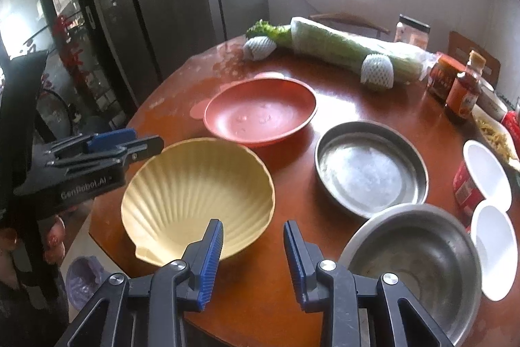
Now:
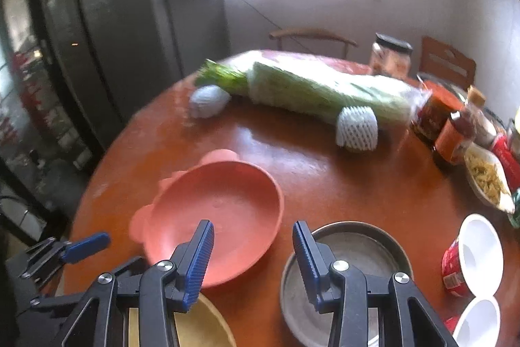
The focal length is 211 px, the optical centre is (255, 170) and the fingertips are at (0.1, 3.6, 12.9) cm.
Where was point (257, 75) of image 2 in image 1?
[299, 30]
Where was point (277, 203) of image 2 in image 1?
[313, 106]
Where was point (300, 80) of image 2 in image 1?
[333, 35]
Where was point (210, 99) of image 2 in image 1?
[260, 45]
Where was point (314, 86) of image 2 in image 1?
[344, 39]
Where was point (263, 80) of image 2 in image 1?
[304, 33]
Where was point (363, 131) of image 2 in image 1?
[381, 71]
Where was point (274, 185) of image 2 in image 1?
[312, 94]
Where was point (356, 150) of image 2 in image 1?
[376, 86]
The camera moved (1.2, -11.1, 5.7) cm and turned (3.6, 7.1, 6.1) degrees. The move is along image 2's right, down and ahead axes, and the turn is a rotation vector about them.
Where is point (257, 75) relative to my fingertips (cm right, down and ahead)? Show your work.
Same point in image 1: (299, 30)
Lens distortion: too large to triangulate
Depth by eye ≈ 31.7 cm
Right of the camera ≈ 0.3 cm
Down from the camera ≈ -15.3 cm
From the fingertips = (right, down, depth) − fingertips = (0.3, -15.3, 31.7) − (0.1, 3.6, 12.9) = (0.2, -18.9, 18.8) cm
Is that point where the fingertips would close? no
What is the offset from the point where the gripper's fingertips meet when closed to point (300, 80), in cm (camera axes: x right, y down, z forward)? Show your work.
Same point in image 1: (333, 35)
Lens distortion: too large to triangulate
Depth by eye ≈ 29.0 cm
Right of the camera ≈ 6.8 cm
Down from the camera ≈ -13.5 cm
From the fingertips = (right, down, depth) − fingertips = (6.8, -13.5, 29.0) − (0.1, 3.6, 12.9) = (6.7, -17.1, 16.1) cm
Is that point where the fingertips would close? no
